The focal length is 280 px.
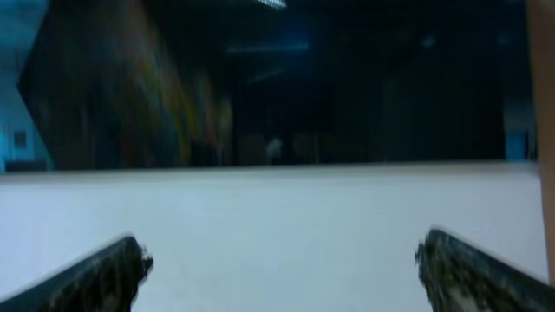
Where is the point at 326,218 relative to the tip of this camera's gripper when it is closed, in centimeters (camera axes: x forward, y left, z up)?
(50.7, -11.0, -10.3)

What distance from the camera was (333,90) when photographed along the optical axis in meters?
0.607

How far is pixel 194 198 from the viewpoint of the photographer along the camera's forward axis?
61.6cm

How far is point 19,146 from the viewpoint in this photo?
0.633 m

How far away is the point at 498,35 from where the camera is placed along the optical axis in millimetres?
590

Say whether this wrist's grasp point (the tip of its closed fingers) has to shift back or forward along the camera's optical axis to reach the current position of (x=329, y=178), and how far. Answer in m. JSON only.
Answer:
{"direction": "forward", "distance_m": 0.510}

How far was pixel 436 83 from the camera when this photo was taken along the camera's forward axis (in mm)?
598

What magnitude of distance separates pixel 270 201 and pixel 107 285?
540 mm

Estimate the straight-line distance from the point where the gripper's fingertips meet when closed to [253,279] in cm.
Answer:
56.2

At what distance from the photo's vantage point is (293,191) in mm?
607

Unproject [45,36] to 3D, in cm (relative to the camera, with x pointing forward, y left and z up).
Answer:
(62.3, 51.2, 26.3)

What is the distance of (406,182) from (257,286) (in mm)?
389

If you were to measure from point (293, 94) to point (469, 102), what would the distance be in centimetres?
37.6

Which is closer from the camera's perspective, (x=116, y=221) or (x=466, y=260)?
(x=466, y=260)

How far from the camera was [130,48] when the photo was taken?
0.615m

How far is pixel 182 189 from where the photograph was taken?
61.8 cm

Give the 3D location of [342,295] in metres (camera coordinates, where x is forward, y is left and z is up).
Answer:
(0.598, -0.145, -0.302)

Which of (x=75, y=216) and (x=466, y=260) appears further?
(x=75, y=216)

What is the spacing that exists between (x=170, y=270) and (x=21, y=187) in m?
0.392

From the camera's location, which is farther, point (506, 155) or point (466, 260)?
point (506, 155)

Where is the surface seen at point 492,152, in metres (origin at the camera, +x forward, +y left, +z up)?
(0.592, -0.463, 0.005)

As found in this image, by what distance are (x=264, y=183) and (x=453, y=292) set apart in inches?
21.12

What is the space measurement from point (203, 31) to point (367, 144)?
43.1 cm

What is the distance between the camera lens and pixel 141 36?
2.013 feet

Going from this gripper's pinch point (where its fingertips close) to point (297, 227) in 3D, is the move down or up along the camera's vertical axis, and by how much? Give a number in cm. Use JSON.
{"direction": "down", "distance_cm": 12.2}
